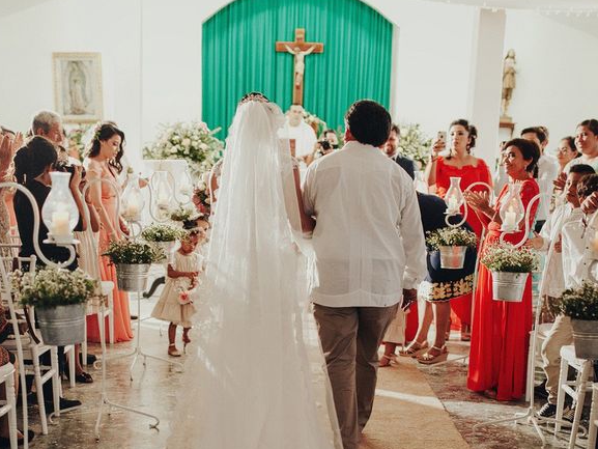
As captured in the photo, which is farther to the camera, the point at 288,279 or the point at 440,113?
the point at 440,113

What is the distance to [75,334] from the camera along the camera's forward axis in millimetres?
3008

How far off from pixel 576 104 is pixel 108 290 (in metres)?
9.44

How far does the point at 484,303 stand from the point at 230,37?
8.39 m

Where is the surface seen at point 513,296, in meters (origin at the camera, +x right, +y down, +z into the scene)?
(1.26, 0.42, 4.06)

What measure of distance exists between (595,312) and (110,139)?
12.2 ft

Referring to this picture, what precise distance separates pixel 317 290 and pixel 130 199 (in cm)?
133

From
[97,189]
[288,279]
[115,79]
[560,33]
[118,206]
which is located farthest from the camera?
[560,33]

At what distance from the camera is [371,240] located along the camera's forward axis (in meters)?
3.49

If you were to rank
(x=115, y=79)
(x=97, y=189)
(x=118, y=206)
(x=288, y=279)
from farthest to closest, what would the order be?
1. (x=115, y=79)
2. (x=97, y=189)
3. (x=118, y=206)
4. (x=288, y=279)

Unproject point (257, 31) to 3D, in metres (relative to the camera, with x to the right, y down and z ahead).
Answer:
(-0.72, -3.33, 11.90)

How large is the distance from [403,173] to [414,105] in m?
8.57

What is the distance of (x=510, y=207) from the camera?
4157mm

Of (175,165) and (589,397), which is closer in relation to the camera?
(589,397)

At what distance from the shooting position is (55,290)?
2.94 meters

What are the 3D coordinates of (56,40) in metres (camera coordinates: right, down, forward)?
(-3.40, -2.57, 9.66)

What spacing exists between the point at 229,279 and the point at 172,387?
5.96 ft

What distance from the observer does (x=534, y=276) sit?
7504mm

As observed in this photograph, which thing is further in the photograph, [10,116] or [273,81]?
[273,81]

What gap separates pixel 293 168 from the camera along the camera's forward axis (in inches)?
136

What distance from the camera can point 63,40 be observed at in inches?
381

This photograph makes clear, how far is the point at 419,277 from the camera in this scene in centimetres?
371

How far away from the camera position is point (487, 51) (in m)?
8.70
